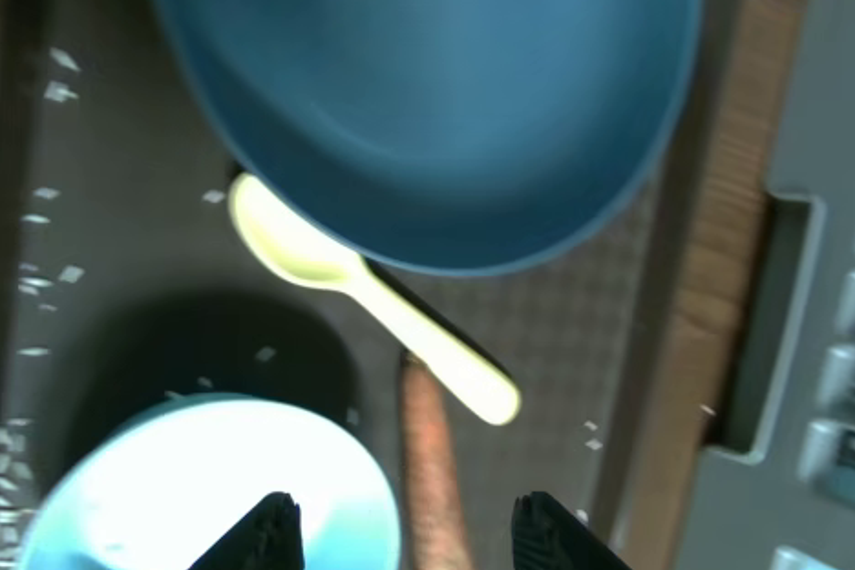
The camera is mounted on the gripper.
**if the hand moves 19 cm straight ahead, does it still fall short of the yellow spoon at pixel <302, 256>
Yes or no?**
No.

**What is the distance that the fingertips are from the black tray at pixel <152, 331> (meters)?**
0.147 m.

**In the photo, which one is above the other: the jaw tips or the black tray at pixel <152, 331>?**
The black tray at pixel <152, 331>.

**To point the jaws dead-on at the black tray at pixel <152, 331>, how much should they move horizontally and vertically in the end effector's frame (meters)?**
Left 0.088 m / down 0.026 m.

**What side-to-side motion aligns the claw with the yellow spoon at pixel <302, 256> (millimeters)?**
Left 37 mm.

